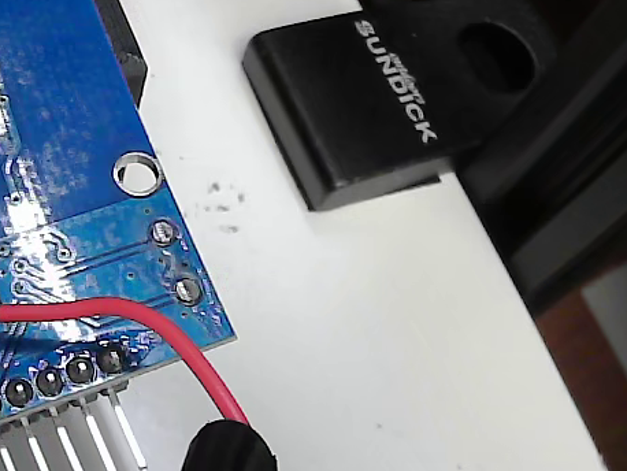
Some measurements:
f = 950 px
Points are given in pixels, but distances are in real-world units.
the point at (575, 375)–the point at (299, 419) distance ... 354 mm
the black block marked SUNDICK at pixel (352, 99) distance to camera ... 243 mm
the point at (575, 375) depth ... 531 mm
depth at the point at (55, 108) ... 150 mm
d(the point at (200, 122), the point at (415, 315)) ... 74 mm
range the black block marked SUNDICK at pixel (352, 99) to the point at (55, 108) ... 108 mm
